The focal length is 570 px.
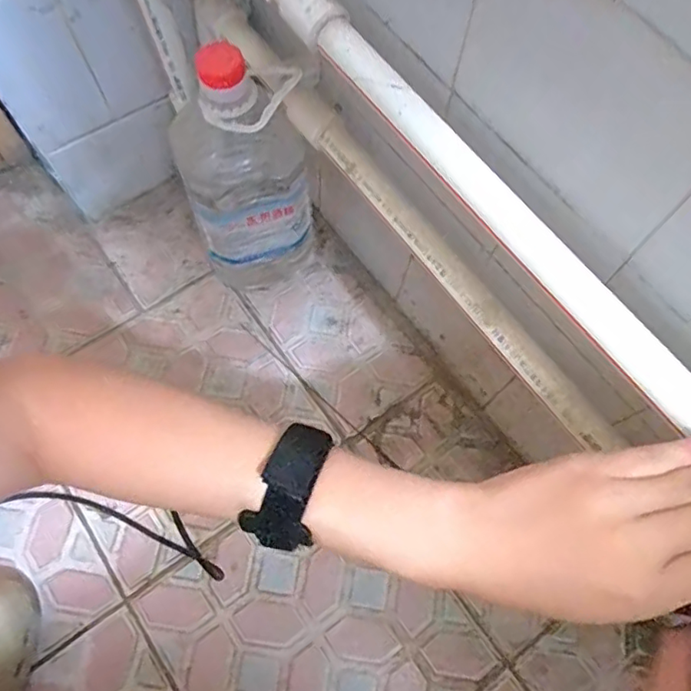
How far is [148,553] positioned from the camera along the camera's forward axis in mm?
546

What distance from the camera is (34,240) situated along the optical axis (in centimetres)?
66.0

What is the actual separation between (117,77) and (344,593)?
0.547m

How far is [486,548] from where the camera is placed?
26.0 centimetres

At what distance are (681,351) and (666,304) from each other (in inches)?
1.07

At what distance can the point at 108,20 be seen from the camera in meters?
0.514

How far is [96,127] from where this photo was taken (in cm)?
58.9

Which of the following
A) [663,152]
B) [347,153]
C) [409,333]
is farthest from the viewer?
[409,333]

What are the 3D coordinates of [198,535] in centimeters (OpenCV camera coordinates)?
(-14.3, 18.4, 55.3)

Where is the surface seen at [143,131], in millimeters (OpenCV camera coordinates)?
(-221, -233, 622)

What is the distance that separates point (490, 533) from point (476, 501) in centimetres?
1.5

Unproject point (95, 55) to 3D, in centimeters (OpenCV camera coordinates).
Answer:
(-23.5, -27.2, 53.5)

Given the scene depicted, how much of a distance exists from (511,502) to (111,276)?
0.539 metres

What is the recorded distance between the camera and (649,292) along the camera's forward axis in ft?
1.016

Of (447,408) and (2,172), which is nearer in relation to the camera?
(447,408)

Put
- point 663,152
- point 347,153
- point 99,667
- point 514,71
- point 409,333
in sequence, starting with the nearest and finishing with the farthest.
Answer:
point 663,152
point 514,71
point 347,153
point 99,667
point 409,333

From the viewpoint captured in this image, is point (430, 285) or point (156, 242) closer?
point (430, 285)

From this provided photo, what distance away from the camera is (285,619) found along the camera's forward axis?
528 millimetres

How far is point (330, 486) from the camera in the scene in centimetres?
26.7

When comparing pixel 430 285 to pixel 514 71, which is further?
pixel 430 285

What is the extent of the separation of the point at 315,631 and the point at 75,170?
52.9cm

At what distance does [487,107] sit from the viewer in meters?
0.350

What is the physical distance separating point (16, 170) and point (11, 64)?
0.734 ft
